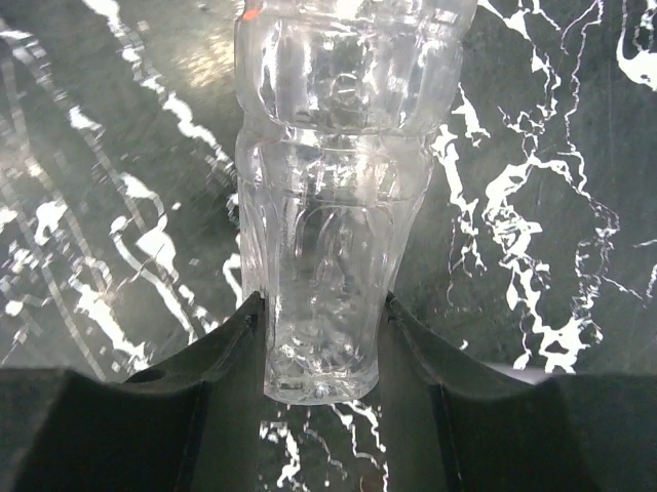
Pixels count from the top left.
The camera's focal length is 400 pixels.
Input: Depth of point (554, 127) from the viewer? Use a full sentence.
Output: Point (554, 127) sits 19.2 centimeters from the camera.
Input: From the camera's point of view, is point (285, 468) more than 52 centimeters away? Yes or no?
Output: No.
Input: Next: point (299, 431) or point (133, 287), which is closer to the camera? Use a full sentence.
Output: Between point (299, 431) and point (133, 287), the one more in the foreground is point (133, 287).
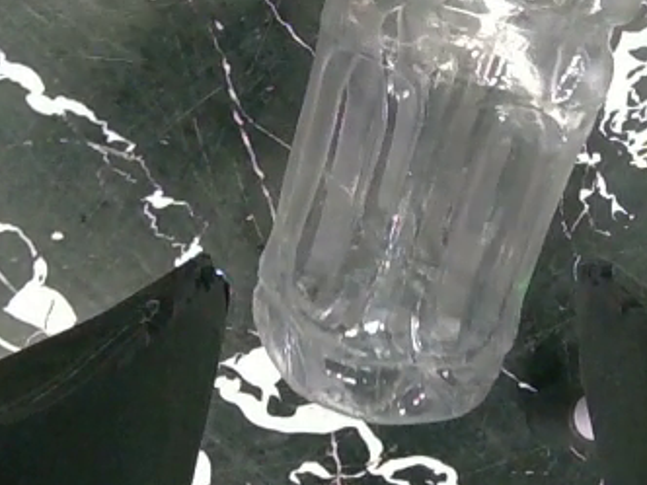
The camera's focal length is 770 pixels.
Input: Depth of point (361, 47) from the viewer? Use a full sentence.
Output: Point (361, 47) sits 14.5 centimeters from the camera.
Input: From the camera's point of view, is point (349, 0) more than 26 centimeters away? Yes or no?
Output: No.
Input: Next: point (316, 113) or point (591, 363), which is closer to the camera? Use a full sentence.
Output: Between point (316, 113) and point (591, 363), the one more in the foreground is point (591, 363).
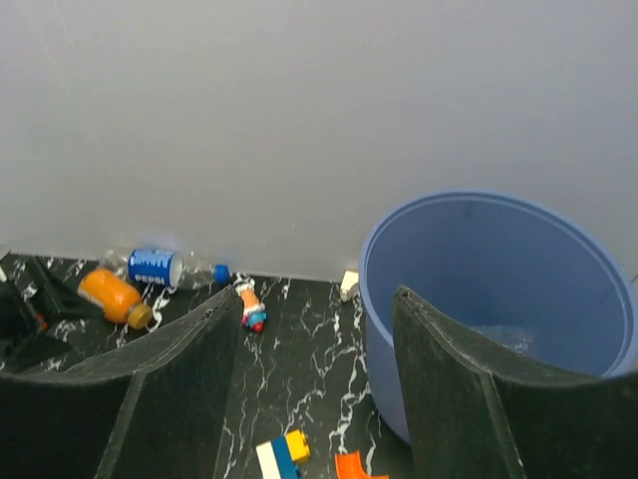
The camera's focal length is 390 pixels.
Input: Depth of point (498, 205) from the viewer? Use a full sentence.
Output: Point (498, 205) sits 44.2 centimeters from the camera.
Input: From the camera's point of view, is point (511, 332) more than 30 centimeters away? Yes or no?
Output: Yes.
Input: Next: point (458, 23) or point (149, 310), which is closer to the camera? Use a full sentence.
Output: Between point (458, 23) and point (149, 310), the one more in the foreground is point (458, 23).
